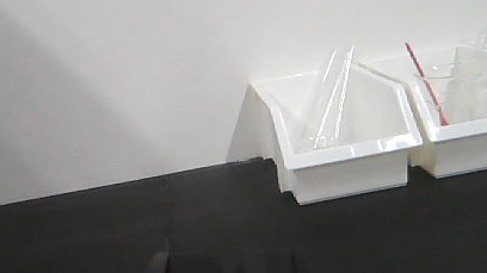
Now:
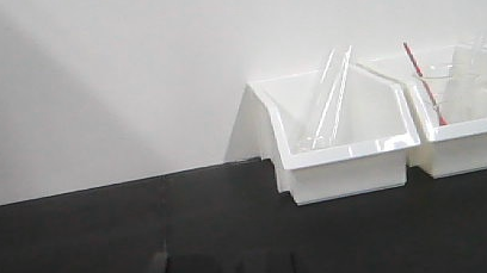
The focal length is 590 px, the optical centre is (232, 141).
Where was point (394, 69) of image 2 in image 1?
[396, 69]
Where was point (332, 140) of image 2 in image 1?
[334, 139]
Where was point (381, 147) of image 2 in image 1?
[383, 147]
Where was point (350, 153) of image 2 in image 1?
[352, 153]
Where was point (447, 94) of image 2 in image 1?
[448, 94]
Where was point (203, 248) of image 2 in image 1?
[205, 248]
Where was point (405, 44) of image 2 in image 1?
[407, 44]
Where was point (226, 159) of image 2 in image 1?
[227, 158]
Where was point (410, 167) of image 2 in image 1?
[411, 167]
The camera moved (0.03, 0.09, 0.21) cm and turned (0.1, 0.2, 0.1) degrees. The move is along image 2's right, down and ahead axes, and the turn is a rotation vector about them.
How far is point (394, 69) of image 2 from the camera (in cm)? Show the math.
In image 1: (396, 69)
Lens distortion: small
With the camera's turn undone = (396, 69) rotated by (-0.1, -0.2, -0.1) degrees = (394, 70)
Shift in y = 70 - 69 = 1 px, too small to triangulate
Depth by eye ≈ 86.0 cm
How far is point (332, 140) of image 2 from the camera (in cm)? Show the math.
In image 1: (334, 139)
Lens distortion: small
With the camera's turn undone = (334, 139) rotated by (-0.1, -0.2, -0.1) degrees = (332, 140)
Shift in x = 332 - 332 = 0 px, too small to triangulate
Depth by eye ≈ 81.6 cm
